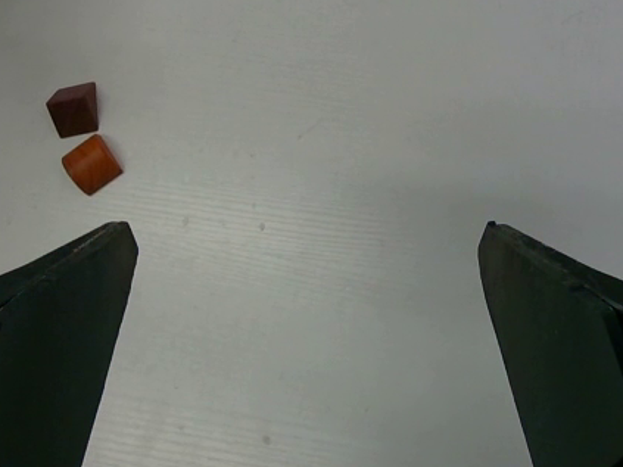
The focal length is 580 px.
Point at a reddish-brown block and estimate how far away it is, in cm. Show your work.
Position in the image: (74, 105)
Edges: (50, 115), (97, 106)
Apparent span = √((97 − 50)² + (115 − 106)²) = 48 px
Actual span ≈ 3.4 cm
Distance = focal length × actual span / apparent span = 580 × 3.4 / 48 = 41.1 cm
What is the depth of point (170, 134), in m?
0.414
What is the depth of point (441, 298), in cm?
36.3
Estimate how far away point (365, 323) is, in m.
0.363
